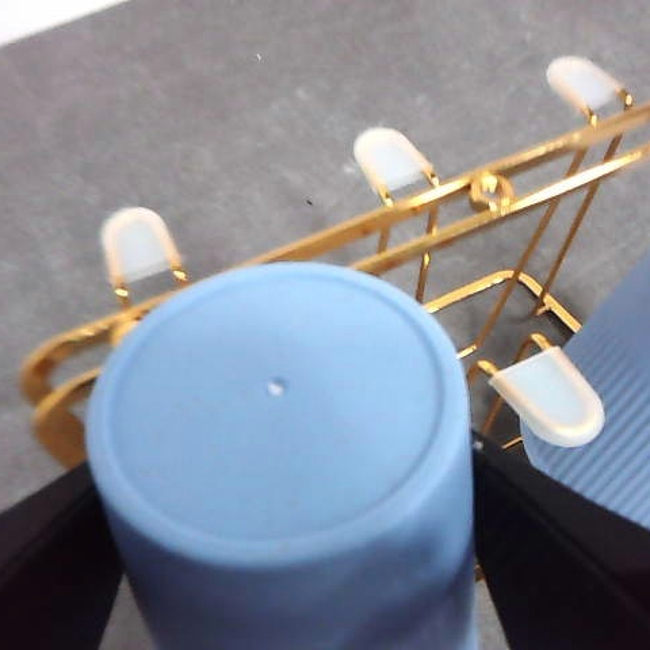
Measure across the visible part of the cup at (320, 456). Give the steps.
Real size ≈ 5.4 cm
Edges: (90, 461), (472, 454)
Apparent size = √((472 − 90)² + (461 − 454)²) = 382 px
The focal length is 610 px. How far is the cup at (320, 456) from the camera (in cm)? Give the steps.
Depth = focal length × real size / apparent size = 610 × 5.4 / 382 = 8.6 cm
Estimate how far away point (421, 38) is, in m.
0.478
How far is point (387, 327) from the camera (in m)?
0.095
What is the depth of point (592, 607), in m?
0.082
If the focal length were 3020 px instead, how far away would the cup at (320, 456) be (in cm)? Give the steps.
Depth = focal length × real size / apparent size = 3020 × 5.4 / 382 = 42.7 cm
